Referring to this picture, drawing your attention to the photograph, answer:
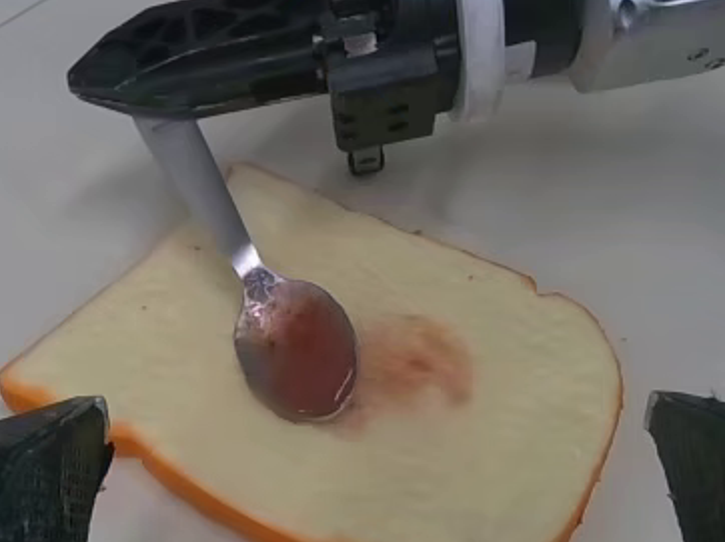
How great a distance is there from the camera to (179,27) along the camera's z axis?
0.21 m

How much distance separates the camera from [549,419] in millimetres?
190

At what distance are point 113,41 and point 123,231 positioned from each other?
0.06m

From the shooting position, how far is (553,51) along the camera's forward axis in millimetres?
220

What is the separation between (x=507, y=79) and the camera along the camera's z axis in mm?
225

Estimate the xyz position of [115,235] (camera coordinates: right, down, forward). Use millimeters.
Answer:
(-79, -11, 253)

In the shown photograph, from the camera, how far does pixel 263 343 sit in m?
0.20

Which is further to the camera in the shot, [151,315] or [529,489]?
[151,315]

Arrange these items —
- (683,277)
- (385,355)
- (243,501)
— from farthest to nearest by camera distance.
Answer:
1. (683,277)
2. (385,355)
3. (243,501)

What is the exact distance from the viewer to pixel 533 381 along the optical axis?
199 millimetres

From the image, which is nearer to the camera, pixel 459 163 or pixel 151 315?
pixel 151 315

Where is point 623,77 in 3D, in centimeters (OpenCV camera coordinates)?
(7.0, -5.2, 22.5)

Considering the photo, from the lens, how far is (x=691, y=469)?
94 millimetres

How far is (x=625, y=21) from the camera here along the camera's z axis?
205mm

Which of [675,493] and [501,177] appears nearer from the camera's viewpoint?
[675,493]

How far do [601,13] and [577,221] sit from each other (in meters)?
0.08

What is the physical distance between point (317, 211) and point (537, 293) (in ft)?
0.24

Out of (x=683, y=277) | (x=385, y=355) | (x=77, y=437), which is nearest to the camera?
(x=77, y=437)

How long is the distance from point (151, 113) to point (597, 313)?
0.14 metres

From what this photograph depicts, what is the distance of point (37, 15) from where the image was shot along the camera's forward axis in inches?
14.33

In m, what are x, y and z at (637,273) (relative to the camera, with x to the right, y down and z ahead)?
(0.084, 0.001, 0.252)

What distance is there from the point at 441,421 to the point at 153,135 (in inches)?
4.44

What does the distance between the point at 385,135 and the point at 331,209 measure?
0.03 m
